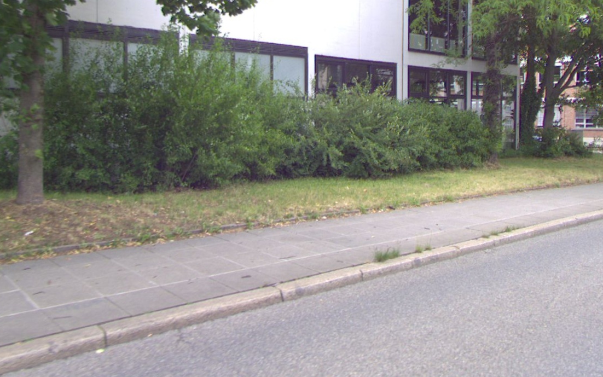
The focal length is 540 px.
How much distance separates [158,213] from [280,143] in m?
5.17

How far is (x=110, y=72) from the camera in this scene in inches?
358

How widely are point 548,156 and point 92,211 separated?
20492 millimetres

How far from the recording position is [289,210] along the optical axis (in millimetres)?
8223

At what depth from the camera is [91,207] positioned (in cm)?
688

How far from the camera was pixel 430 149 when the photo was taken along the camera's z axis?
1493 cm

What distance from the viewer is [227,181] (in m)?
10.7

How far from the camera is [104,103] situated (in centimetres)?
945

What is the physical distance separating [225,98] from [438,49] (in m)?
13.5

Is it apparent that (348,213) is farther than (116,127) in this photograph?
No

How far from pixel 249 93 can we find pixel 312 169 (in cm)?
244

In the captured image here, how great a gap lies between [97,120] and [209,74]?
8.10 feet

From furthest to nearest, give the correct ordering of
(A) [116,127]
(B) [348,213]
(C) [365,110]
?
(C) [365,110] → (A) [116,127] → (B) [348,213]

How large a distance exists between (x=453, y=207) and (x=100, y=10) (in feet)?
27.9

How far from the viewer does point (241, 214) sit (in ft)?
25.0

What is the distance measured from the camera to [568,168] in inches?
693

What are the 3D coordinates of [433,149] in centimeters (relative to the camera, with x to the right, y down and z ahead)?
(364, -107, 1528)

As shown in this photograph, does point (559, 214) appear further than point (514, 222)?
Yes

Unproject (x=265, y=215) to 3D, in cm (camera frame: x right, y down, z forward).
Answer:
(-53, 36, 784)

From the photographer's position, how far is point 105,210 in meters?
6.92

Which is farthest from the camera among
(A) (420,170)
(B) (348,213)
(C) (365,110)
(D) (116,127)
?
(A) (420,170)

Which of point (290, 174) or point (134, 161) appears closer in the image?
point (134, 161)

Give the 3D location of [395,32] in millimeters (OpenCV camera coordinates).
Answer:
(3315, -5320, 19040)
